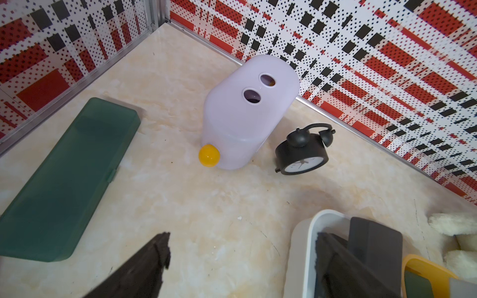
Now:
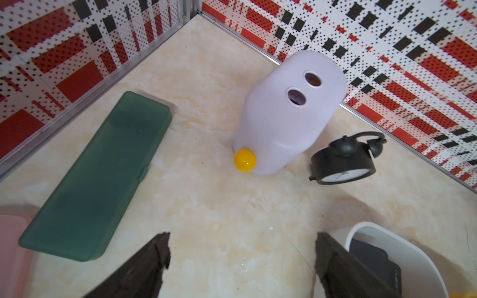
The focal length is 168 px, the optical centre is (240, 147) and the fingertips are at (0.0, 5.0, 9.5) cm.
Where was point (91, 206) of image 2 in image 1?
[57, 209]
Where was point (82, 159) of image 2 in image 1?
[46, 165]
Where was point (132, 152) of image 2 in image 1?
[99, 155]
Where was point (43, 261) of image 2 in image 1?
[7, 266]
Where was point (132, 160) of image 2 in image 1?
[99, 163]
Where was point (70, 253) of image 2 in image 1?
[36, 255]
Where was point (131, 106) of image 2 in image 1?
[97, 111]
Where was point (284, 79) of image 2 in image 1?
[241, 80]
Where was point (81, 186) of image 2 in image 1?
[45, 191]
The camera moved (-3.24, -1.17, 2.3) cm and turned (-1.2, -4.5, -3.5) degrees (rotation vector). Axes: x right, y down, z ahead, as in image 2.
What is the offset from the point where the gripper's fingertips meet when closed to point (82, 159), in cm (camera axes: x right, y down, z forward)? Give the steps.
In image 1: (46, 165)
Lens distortion: small
With the camera's turn undone = (46, 165) rotated by (1.2, 4.5, 3.5) degrees = (74, 150)
Parallax in y = 150 - 159 = -9 px, too small to triangulate
Estimated depth ≈ 19.9 cm
Right of the camera = (x - centre x) * depth / focal length = (82 - 240) * 19.9 / 168 = -18.7 cm
Down from the camera = (y - centre y) * depth / focal length = (159 - 147) * 19.9 / 168 = 1.4 cm
Offset = (right, down, depth) - fingertips = (-18.7, 1.4, 19.9) - (0.0, 5.0, 9.5) = (-18.7, -3.6, 10.4) cm
Is that point where the fingertips would close? no
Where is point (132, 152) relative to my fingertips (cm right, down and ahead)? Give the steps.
In image 1: (99, 155)
Lens distortion: small
With the camera's turn undone = (99, 155) rotated by (1.2, 4.5, 3.5) degrees = (120, 143)
Parallax in x = 120 - 132 = -12 px
Pixels from centre = 120 - 240 = -120 px
Depth = (focal length * move right - pixels from centre * move ahead) / parallax = (168 * (-3.24) - (-120) * 2.3) / (-12) = (-544.32 - (-276)) / (-12) = -268.32 / (-12) = 22.4 cm
Right of the camera ≈ -14.6 cm
Down from the camera ≈ 0.6 cm
Offset = (right, down, depth) - fingertips = (-14.6, 0.6, 22.4) - (0.0, 5.0, 9.5) = (-14.6, -4.4, 12.9) cm
Is that point where the fingertips would close? no
